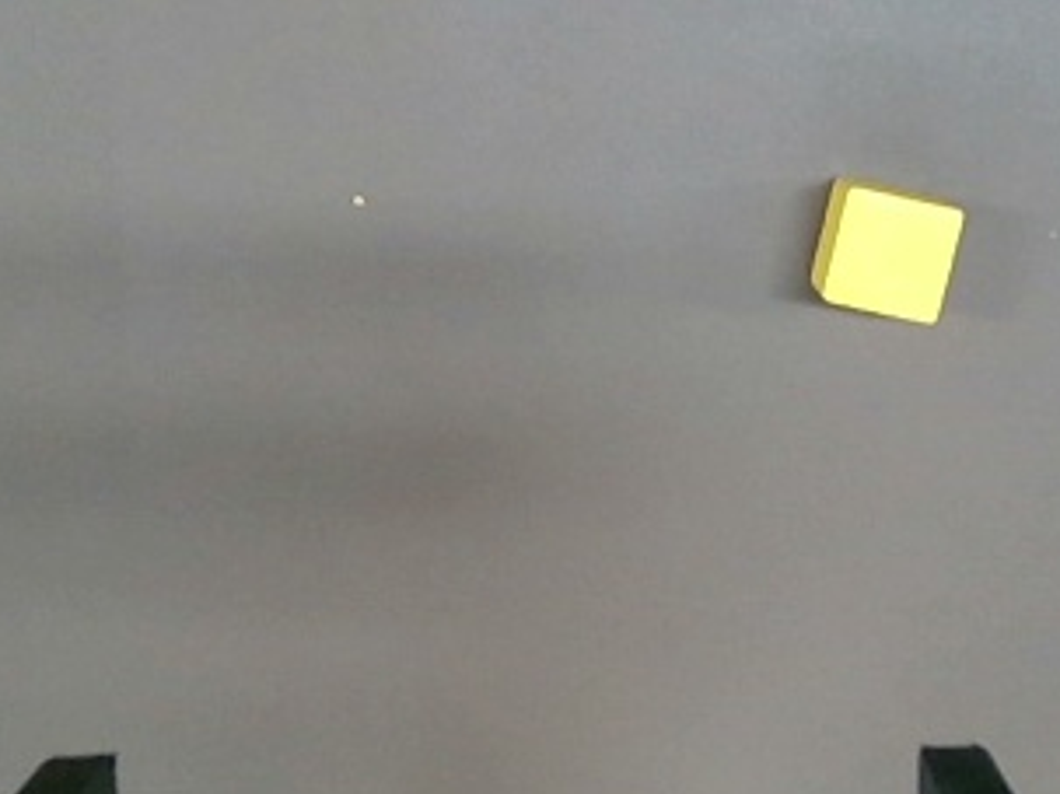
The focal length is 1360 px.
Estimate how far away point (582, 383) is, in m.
0.62
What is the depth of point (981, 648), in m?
0.64
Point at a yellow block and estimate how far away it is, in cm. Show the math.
Location: (886, 243)
Edge pixels: (823, 236), (949, 268)
Size in the image = √((949 - 823)² + (268 - 236)²) = 130 px
True size ≈ 5.3 cm
Distance = focal length · true size / size in the image = 1360 · 5.3 / 130 = 55.4 cm
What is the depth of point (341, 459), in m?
0.64
